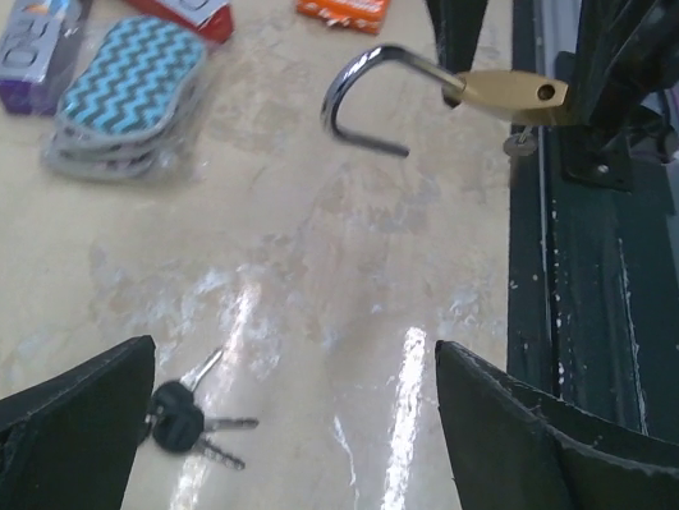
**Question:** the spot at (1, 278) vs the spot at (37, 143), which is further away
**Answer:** spot at (37, 143)

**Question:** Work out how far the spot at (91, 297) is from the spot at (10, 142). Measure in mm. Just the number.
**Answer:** 175

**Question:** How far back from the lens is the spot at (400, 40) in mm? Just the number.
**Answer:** 581

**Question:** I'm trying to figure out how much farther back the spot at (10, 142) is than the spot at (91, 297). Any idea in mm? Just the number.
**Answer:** 61

